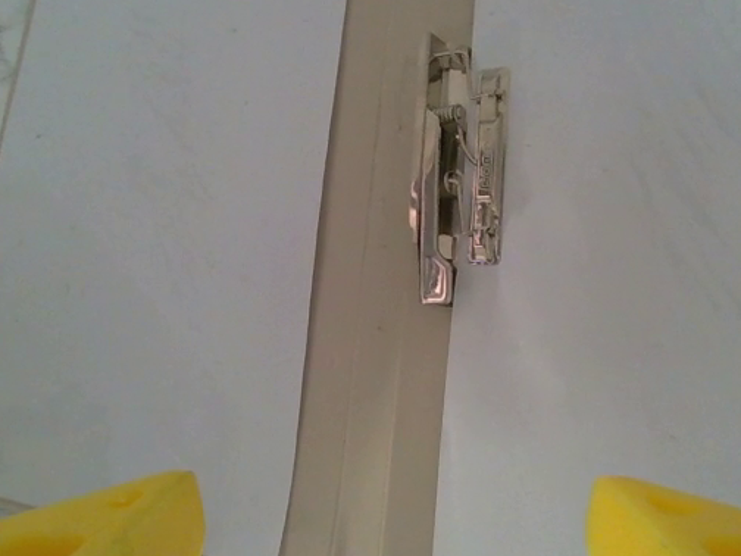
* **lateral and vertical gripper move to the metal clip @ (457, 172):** 2.2 centimeters to the right, 2.0 centimeters up.
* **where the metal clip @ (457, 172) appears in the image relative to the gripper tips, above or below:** Above.
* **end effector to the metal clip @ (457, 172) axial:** 13.5 centimeters.
